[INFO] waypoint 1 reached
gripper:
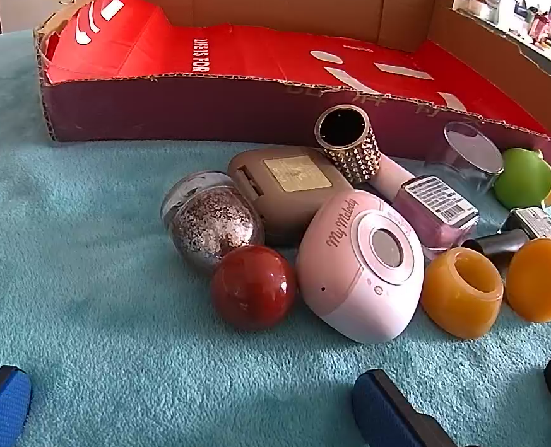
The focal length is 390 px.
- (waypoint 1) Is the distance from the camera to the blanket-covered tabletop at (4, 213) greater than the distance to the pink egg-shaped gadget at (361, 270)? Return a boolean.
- True
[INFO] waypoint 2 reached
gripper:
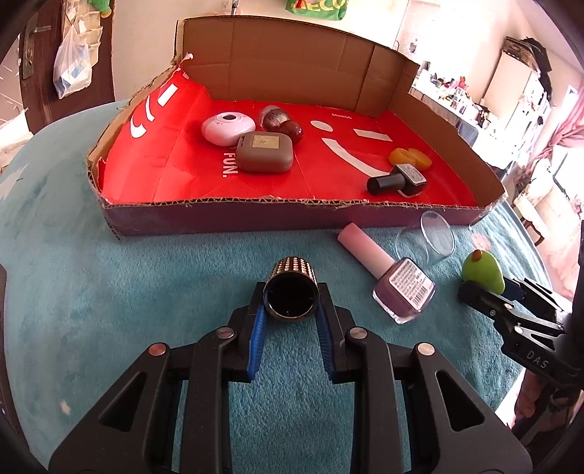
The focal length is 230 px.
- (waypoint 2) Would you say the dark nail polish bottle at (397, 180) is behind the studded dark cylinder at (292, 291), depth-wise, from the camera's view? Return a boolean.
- True
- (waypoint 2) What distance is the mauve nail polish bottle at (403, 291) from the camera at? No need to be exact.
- 12 cm.
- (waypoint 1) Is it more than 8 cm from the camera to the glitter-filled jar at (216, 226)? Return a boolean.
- True
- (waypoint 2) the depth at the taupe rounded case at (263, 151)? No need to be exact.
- 17 cm.
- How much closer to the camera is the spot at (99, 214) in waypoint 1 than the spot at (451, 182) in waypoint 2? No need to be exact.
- 8 cm.
